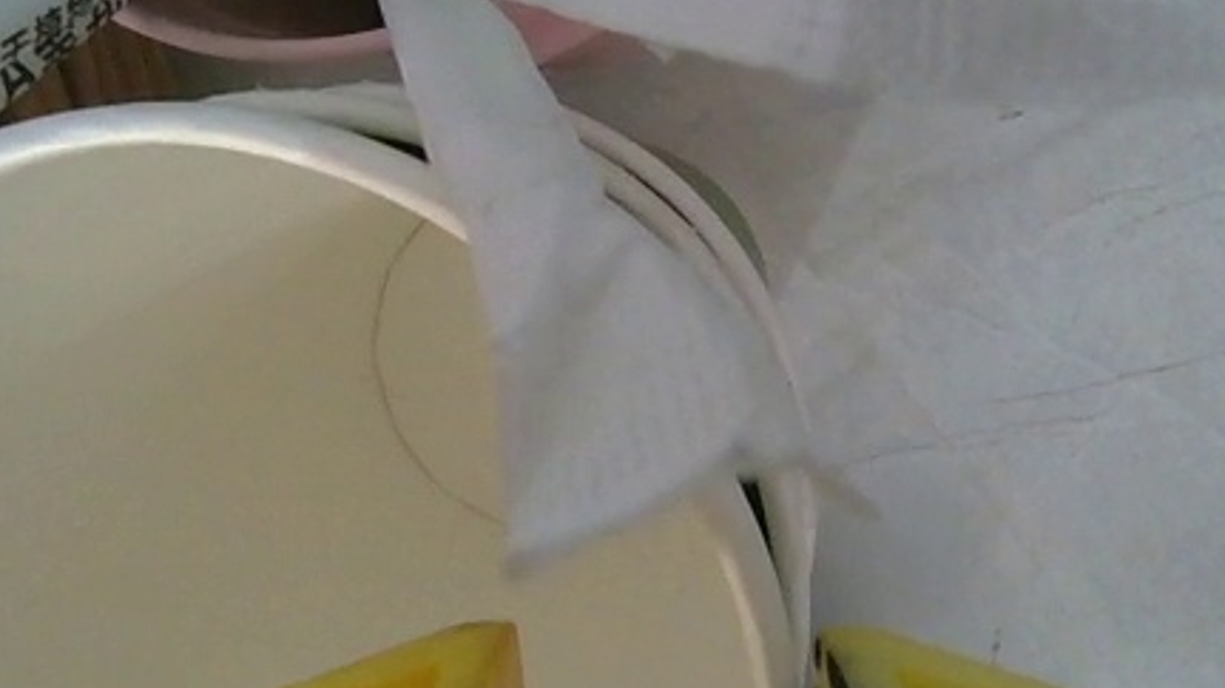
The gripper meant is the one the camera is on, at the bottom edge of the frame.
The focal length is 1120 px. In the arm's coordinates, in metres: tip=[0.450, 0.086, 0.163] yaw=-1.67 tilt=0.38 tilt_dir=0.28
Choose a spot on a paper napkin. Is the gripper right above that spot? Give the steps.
Paper napkin: pixel (609, 373)
Spot straight below the gripper: (767, 350)
Gap right in the image ≈ -0.003 m
Gap up in the image ≈ 0.028 m (as if seen from straight overhead; perspective puts the point's pixel below the landing spot)
Image right, in the arm's axes = (cos(yaw), sin(yaw)) = (cos(-1.67), sin(-1.67)) = (-0.099, -0.995)
Image up, in the arm's axes = (-sin(yaw), cos(yaw)) = (0.995, -0.099)
Move = gap right × image right + gap up × image up = -0.003 × (-0.099, -0.995) + 0.028 × (0.995, -0.099) = (0.028, 0.000) m
Target = tip + move = (0.450, 0.086) + (0.028, 0.000) = (0.478, 0.086) m
Length of the move = √(0.028² + 0.000²) = 0.028 m
Lined up (within 0.02 m)? 0.028 ≥ 0.02, so no
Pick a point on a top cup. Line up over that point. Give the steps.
Top cup: pixel (126, 430)
Spot straight below the gripper: (767, 350)
Gap right in the image ≈ -0.070 m
Gap up in the image ≈ 0.011 m (as if seen from straight overhead; perspective puts the point's pixel below the landing spot)
Image right, in the arm's axes = (cos(yaw), sin(yaw)) = (cos(-1.67), sin(-1.67)) = (-0.099, -0.995)
Image up, in the arm's axes = (-sin(yaw), cos(yaw)) = (0.995, -0.099)
Move = gap right × image right + gap up × image up = -0.070 × (-0.099, -0.995) + 0.011 × (0.995, -0.099) = (0.018, 0.069) m
Target = tip + move = (0.450, 0.086) + (0.018, 0.069) = (0.468, 0.155) m
Length of the move = √(0.018² + 0.069²) = 0.071 m
Lined up already (within 0.02 m)? 0.071 ≥ 0.02, so no
